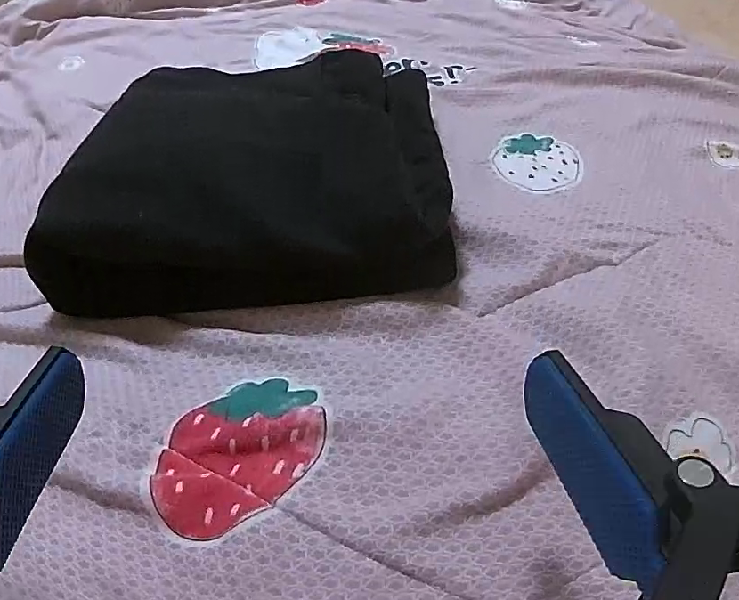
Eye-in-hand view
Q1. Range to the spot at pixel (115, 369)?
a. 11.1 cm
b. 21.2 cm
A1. b

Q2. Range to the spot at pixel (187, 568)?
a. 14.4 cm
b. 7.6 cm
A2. a

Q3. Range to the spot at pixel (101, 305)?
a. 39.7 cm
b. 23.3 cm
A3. b

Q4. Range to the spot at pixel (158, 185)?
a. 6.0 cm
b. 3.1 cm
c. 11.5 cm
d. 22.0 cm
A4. d

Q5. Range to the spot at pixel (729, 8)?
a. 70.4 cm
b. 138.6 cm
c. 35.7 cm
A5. a

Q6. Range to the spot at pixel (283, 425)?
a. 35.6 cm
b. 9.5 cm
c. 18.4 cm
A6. c

